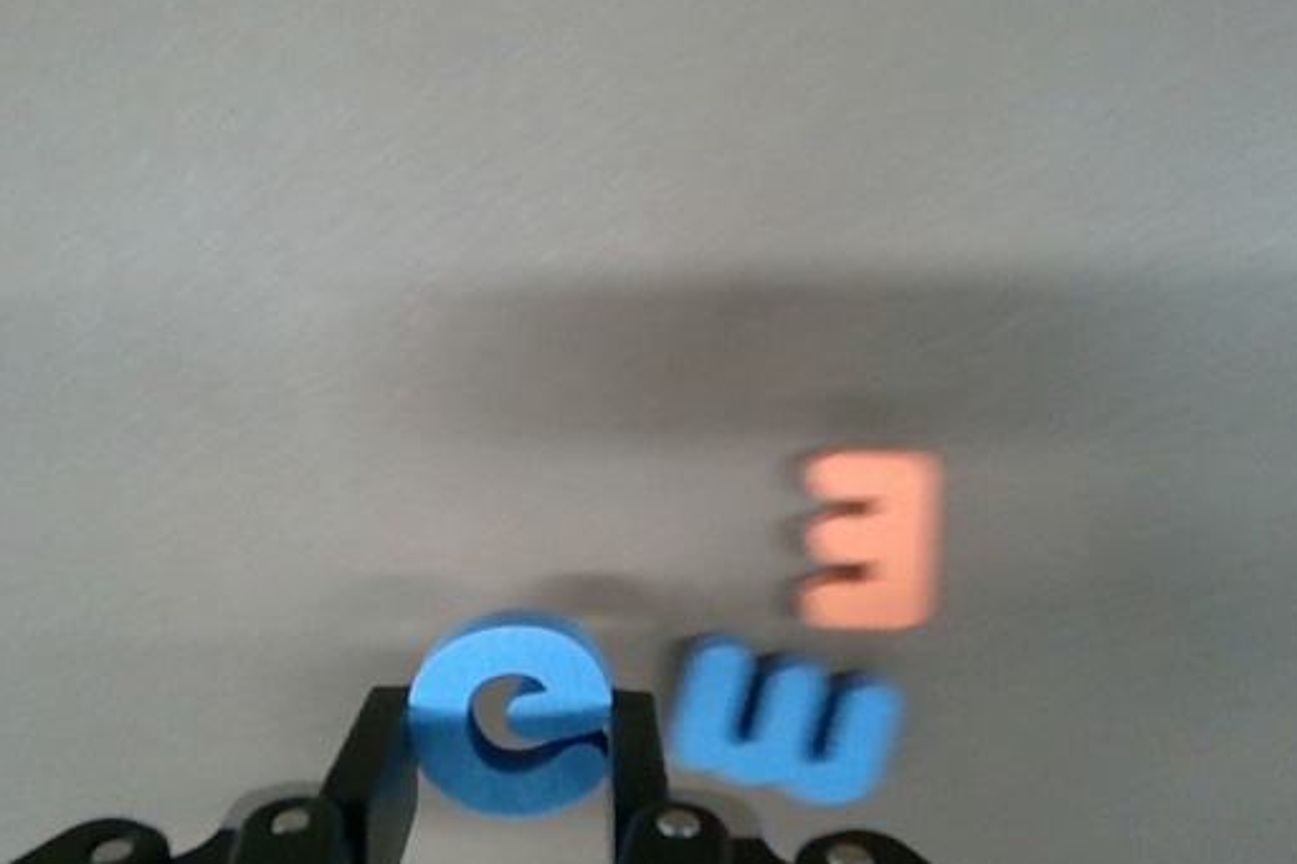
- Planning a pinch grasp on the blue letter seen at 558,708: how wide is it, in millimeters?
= 31
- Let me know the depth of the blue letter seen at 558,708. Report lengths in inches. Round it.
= 6
